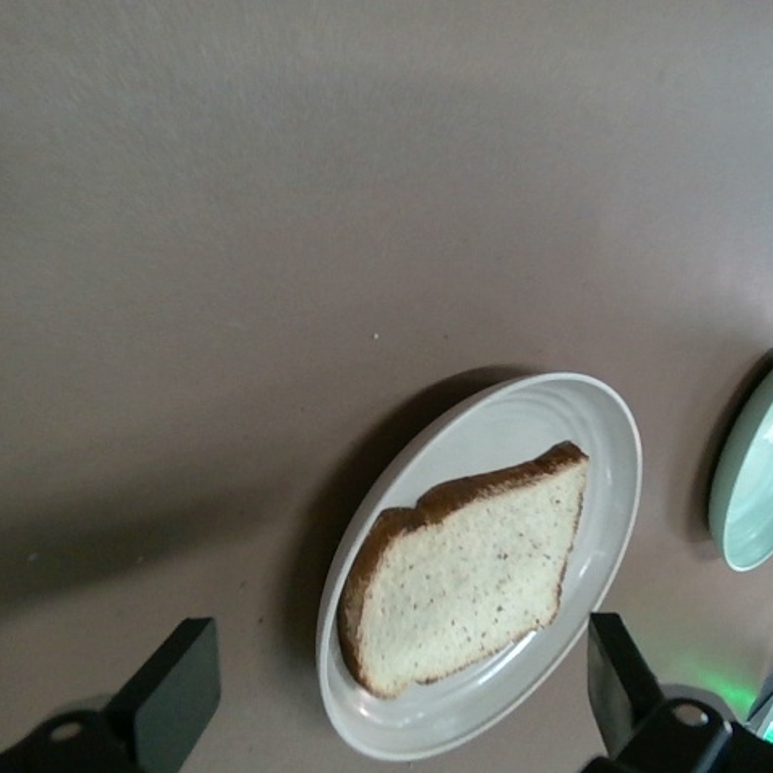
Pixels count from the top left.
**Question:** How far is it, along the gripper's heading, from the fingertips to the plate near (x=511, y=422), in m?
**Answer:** Around 0.131 metres.

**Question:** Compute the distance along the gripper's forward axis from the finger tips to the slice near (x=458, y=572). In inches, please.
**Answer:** Around 4.7 inches.

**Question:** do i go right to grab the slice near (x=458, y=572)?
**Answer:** Yes.

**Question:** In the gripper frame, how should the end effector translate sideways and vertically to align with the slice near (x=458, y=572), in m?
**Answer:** Right: 0.016 metres, down: 0.030 metres.

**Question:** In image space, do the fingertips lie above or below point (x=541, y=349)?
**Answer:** Below.

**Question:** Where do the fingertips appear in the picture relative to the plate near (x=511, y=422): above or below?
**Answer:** Below.

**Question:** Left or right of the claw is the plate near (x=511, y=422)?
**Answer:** Right.

